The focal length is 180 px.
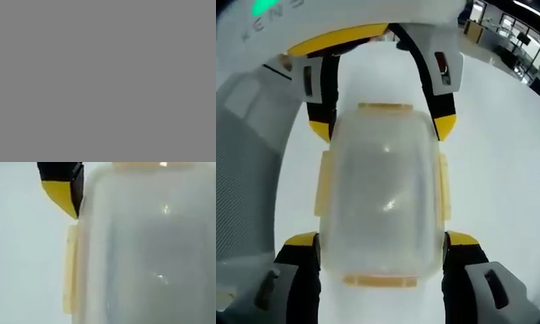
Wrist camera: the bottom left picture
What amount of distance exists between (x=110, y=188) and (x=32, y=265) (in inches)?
6.44

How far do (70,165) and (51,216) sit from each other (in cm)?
16.0

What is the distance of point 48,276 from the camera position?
224mm

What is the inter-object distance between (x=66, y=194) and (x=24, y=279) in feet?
0.581

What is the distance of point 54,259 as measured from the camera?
0.743ft

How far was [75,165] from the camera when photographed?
10.7cm

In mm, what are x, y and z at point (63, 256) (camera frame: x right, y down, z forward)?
(-57, 16, 222)

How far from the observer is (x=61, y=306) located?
0.205 m

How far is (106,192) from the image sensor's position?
15.0 cm

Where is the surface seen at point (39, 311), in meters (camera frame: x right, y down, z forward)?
(-0.098, 0.087, 0.217)

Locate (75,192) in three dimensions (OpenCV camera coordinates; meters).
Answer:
(-0.025, -0.035, 0.121)

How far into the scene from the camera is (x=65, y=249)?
0.732 feet

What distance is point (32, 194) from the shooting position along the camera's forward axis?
0.290 m

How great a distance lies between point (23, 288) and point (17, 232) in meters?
0.095

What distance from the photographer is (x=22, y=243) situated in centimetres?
26.3

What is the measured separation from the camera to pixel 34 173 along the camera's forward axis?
31.0 centimetres
